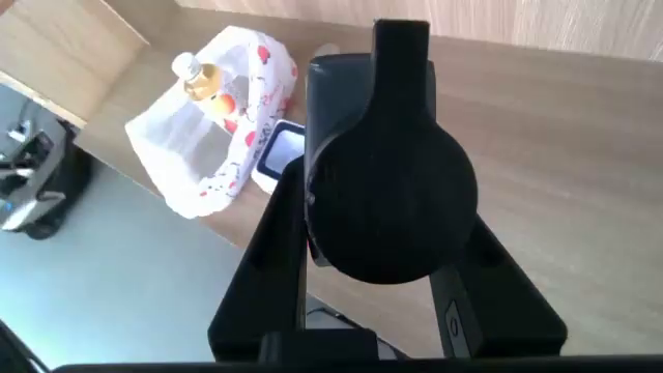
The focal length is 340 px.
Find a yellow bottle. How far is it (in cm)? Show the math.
Location: (201, 76)
Edge pixels: (191, 99), (221, 71)
Size in the image = sqrt((221 - 191)^2 + (99 - 71)^2) = 41 px
Actual size: about 6.6 cm
Distance = focal length * actual size / size in the image = 340 * 6.6 / 41 = 54.7 cm
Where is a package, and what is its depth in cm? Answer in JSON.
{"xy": [199, 160], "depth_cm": 65.3}
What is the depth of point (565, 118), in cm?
44.6
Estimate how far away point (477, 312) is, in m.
0.072
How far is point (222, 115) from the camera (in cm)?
56.4
